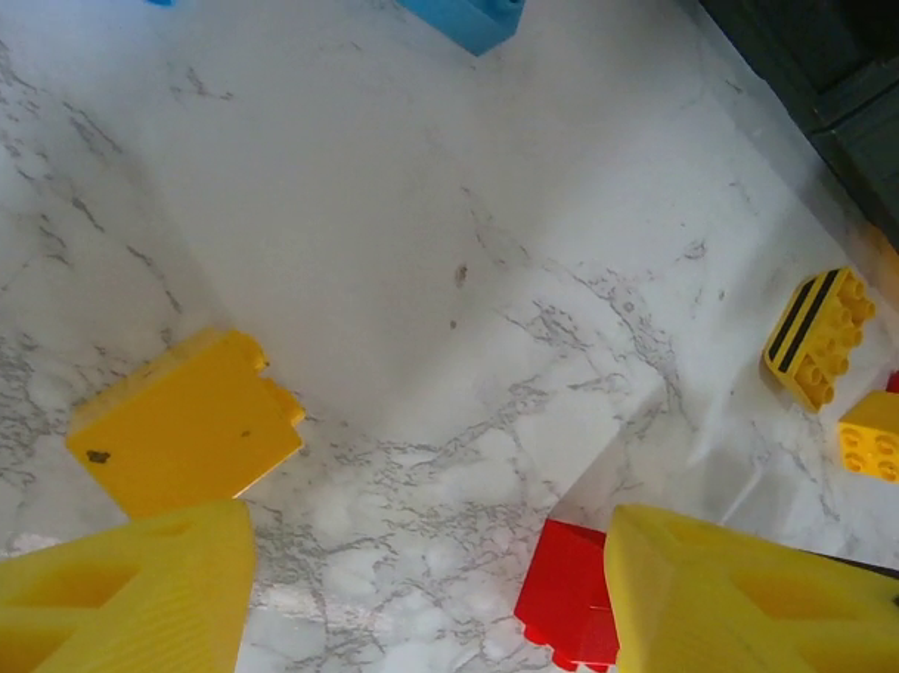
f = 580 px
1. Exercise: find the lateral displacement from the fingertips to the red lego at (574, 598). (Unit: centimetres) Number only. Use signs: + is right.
+4.9
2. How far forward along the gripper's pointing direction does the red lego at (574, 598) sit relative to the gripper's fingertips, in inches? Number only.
2.4
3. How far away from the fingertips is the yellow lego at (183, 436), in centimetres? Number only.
6.1
